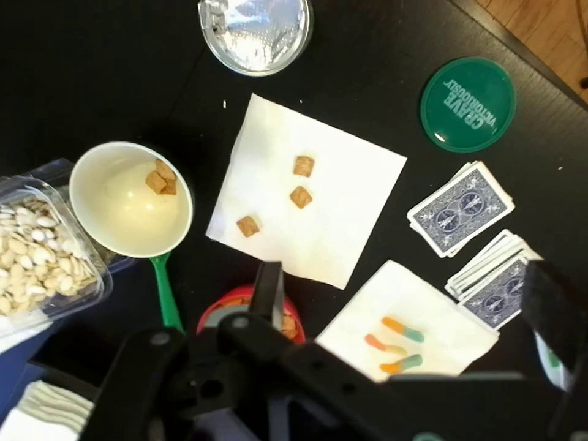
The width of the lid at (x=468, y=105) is 89 mm.
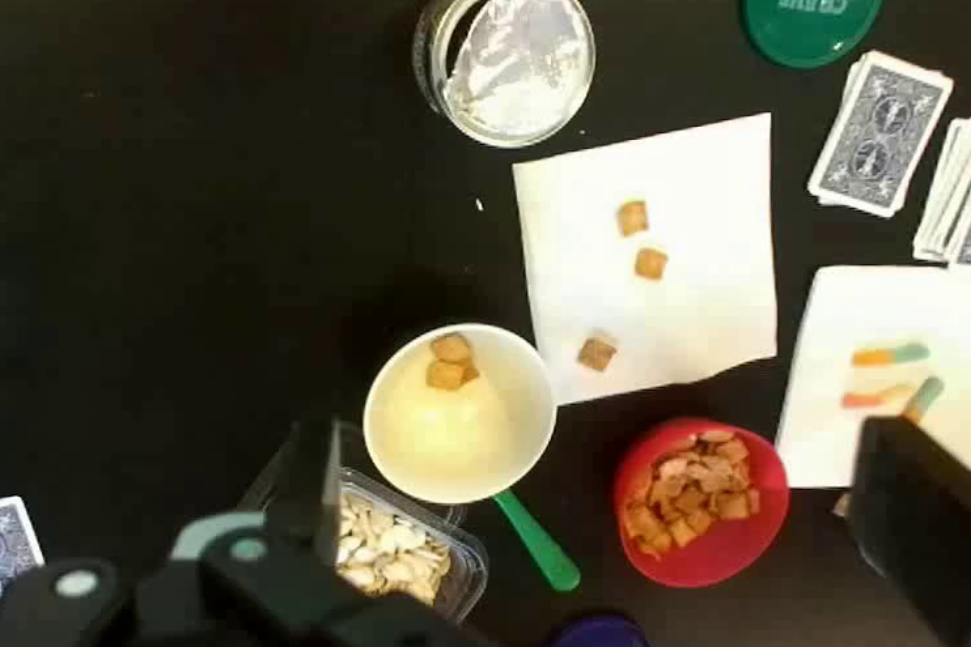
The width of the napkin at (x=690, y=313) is 164 mm.
